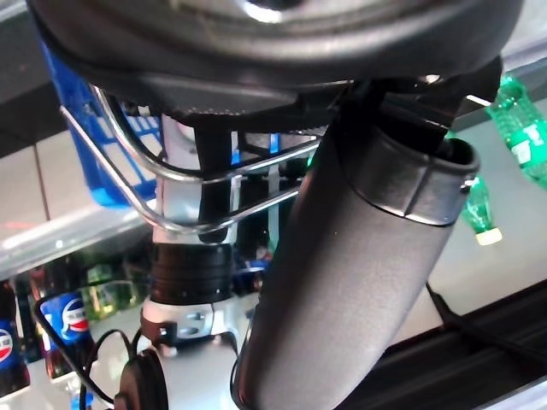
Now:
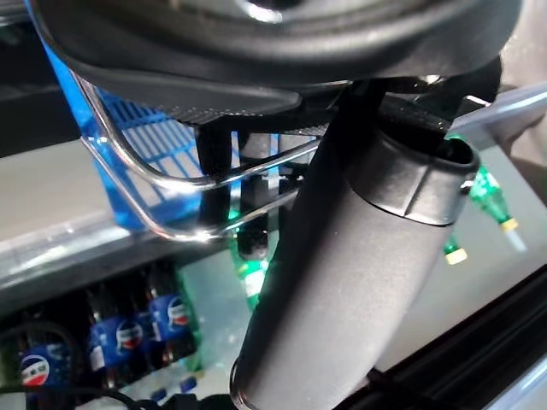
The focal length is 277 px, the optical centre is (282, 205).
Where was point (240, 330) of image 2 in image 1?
hidden
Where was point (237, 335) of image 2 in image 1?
hidden
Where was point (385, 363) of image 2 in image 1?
[463, 306]
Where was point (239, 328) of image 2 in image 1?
hidden
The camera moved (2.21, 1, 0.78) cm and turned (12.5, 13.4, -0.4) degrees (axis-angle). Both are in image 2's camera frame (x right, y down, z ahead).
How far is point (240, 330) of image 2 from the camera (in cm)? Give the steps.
Same point in image 1: hidden, so can't triangulate
Estimated depth ≈ 60.0 cm
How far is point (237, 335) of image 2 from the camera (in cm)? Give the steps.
Same point in image 1: hidden, so can't triangulate
Estimated depth ≈ 59.5 cm
